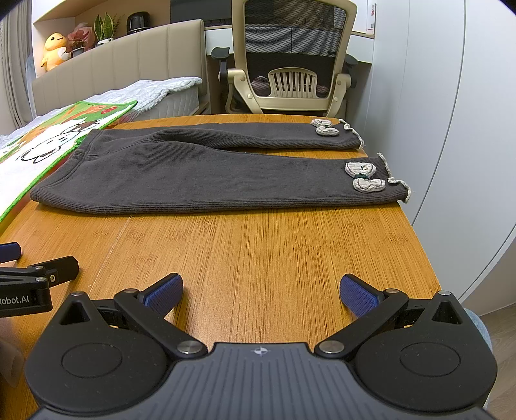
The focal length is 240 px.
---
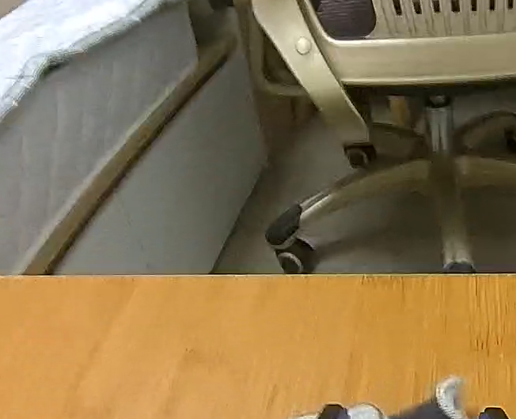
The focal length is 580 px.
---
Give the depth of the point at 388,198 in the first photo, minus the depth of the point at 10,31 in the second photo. -80.7 centimeters
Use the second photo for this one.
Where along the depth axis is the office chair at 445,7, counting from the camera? 64.1 centimeters
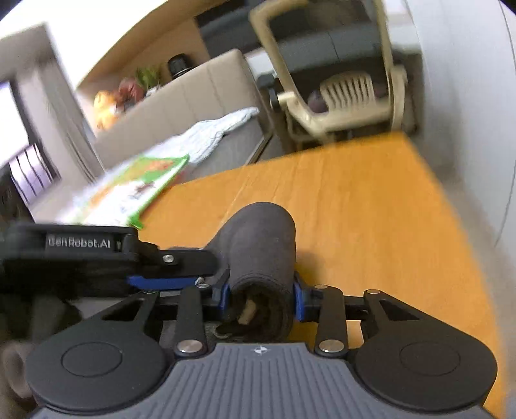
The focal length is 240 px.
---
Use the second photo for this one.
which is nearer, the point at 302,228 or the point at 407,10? the point at 407,10
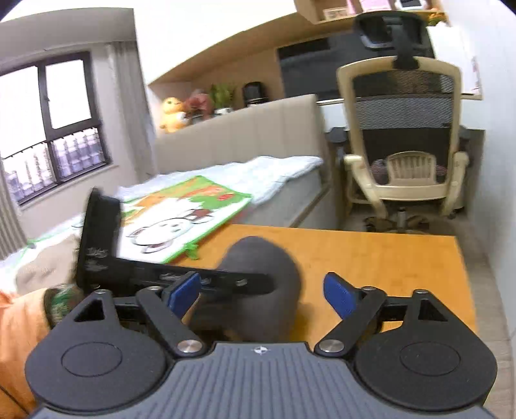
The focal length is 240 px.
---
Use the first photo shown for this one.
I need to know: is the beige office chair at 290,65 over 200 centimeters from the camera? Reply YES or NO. NO
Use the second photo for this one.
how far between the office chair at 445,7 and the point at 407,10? 4.4 centimeters
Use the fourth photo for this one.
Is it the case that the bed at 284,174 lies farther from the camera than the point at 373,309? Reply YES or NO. YES
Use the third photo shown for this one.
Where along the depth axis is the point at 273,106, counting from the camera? 79.1 centimeters
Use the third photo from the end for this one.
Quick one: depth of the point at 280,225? 101.2 centimeters
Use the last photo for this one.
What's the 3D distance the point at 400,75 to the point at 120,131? 281.8 centimeters
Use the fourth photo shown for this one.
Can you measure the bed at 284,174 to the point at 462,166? 70.2 centimeters
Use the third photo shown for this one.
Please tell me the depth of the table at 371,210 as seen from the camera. 21.0 centimeters
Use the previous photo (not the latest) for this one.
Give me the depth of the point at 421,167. 22.9 centimeters
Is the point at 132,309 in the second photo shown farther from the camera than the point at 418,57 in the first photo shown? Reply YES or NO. NO
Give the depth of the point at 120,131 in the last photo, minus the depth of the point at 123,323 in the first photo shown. 230.9 centimeters
